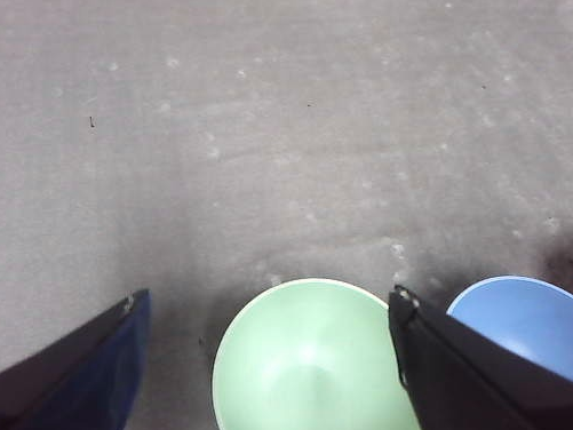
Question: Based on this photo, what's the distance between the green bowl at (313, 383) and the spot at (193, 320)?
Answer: 112 millimetres

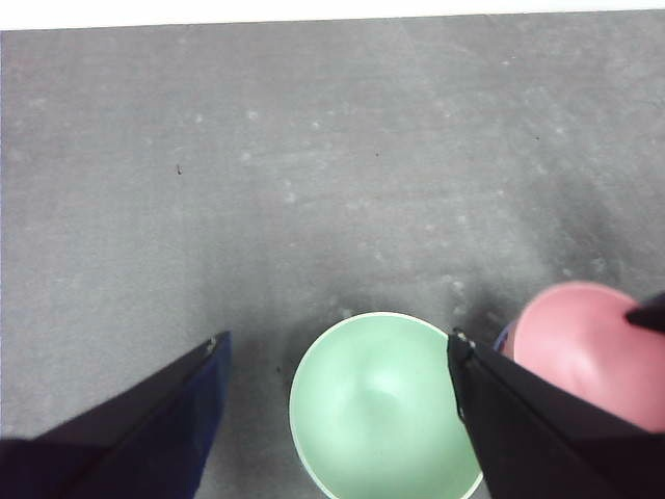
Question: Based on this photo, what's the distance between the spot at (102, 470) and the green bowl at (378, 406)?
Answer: 358 millimetres

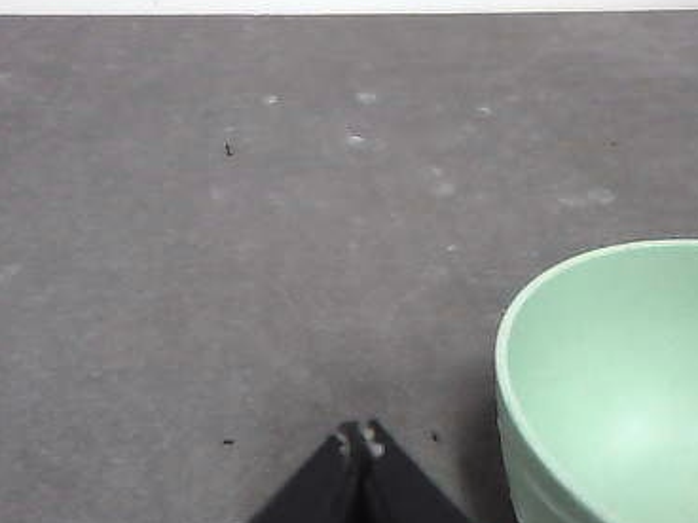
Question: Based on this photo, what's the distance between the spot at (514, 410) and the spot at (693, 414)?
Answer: 110 millimetres

